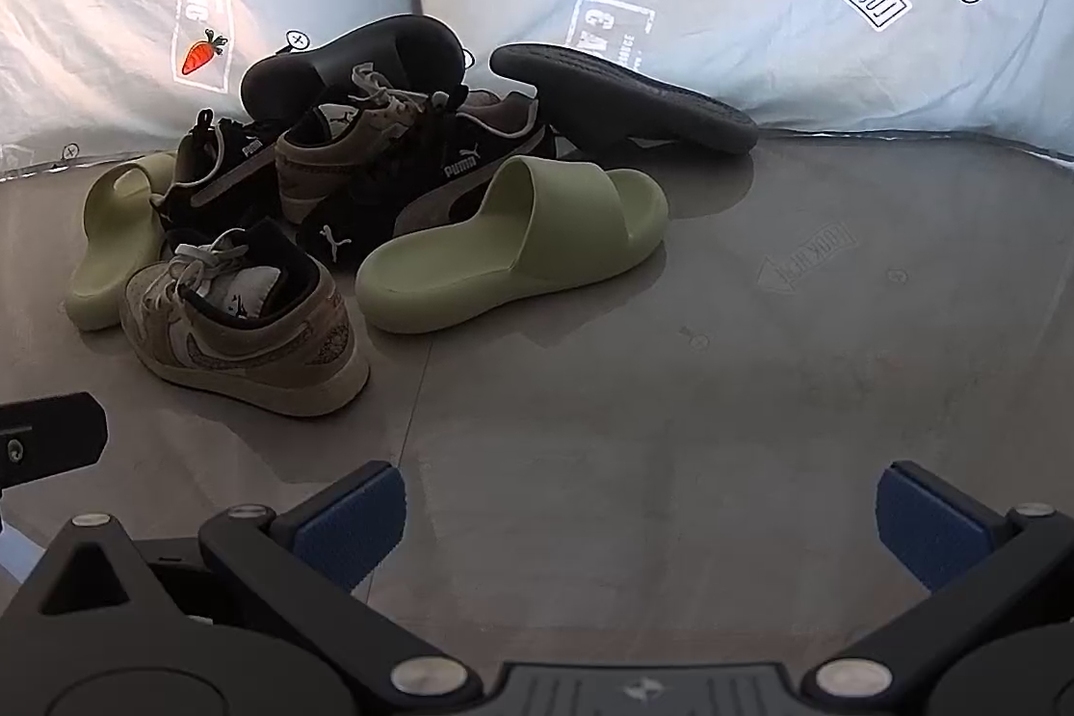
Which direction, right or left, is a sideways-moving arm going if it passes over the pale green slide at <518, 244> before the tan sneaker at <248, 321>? left
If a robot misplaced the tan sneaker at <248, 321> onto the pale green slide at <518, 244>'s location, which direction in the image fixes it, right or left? left
